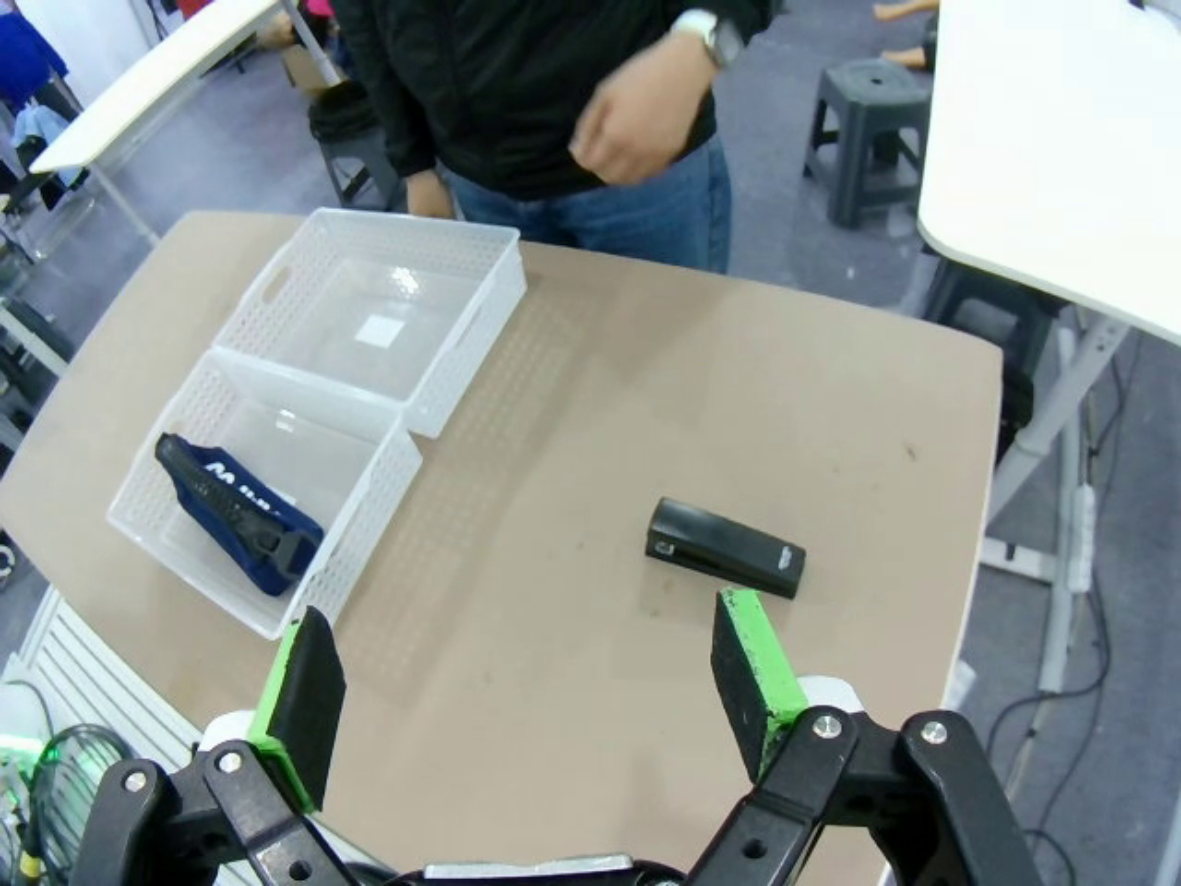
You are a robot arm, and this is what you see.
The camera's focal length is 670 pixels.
I need the black stapler at the small white label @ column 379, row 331. Do I move it left or right in the picture? left
Moving the black stapler toward the small white label: up or down, as seen in the picture? up
The black stapler is fixed. To meet it, should the small white label go farther from the camera or closer to the camera? Reply with one of those two words. closer
